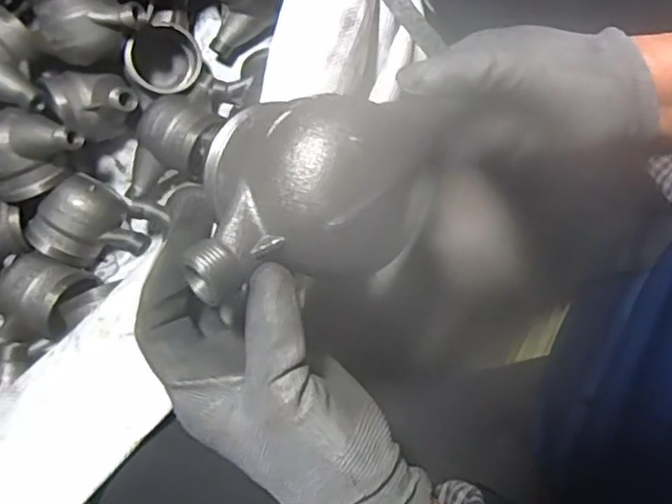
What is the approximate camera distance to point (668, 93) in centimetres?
29.9

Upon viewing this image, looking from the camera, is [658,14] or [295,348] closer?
[295,348]

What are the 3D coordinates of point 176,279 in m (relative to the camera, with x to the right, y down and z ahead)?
(-0.065, 0.010, 0.275)

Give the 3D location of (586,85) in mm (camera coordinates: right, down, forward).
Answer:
(123, -82, 295)

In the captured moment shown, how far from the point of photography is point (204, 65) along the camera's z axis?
761mm

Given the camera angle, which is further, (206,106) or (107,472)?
(206,106)

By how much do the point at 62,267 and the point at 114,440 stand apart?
1.070 ft

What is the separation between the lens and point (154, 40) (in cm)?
75.3

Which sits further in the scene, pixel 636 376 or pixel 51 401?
pixel 51 401

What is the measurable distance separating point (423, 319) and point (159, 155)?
37.2cm

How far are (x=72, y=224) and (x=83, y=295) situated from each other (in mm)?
78

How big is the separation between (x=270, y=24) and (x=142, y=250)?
29.3 cm

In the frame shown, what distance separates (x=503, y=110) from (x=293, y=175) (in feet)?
0.392

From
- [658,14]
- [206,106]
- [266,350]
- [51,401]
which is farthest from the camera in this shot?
[206,106]

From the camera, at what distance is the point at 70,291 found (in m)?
0.689

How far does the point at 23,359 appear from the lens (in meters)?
0.633

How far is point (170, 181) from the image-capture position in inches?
28.45

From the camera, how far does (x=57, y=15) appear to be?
25.27 inches

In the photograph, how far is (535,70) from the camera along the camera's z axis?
29.4 centimetres

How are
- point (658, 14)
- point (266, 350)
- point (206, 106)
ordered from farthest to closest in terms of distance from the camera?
point (206, 106) → point (658, 14) → point (266, 350)

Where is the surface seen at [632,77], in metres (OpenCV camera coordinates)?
(0.147, -0.086, 0.293)

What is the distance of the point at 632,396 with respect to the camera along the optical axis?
0.269m

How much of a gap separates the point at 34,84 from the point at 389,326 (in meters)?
0.479
